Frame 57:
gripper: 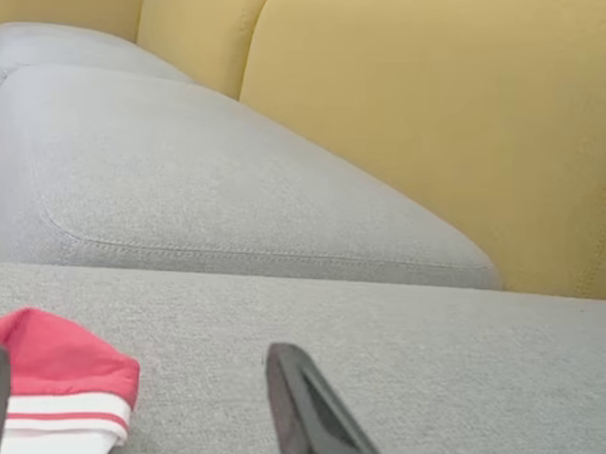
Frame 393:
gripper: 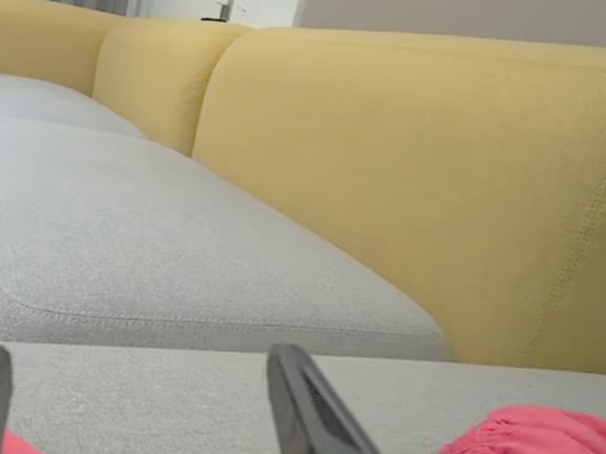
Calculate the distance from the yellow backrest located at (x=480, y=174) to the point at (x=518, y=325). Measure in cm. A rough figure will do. 20 cm
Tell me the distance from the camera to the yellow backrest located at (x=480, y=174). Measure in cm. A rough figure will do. 90 cm
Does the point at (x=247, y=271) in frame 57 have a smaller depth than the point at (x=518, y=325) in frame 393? Yes
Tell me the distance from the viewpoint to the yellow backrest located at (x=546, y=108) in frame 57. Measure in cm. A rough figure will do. 89 cm
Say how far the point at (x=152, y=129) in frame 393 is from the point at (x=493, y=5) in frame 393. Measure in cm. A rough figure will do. 97 cm
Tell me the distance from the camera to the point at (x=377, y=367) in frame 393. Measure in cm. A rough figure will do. 52 cm
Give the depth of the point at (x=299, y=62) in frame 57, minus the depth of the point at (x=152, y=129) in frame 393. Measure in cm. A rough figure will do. -47 cm
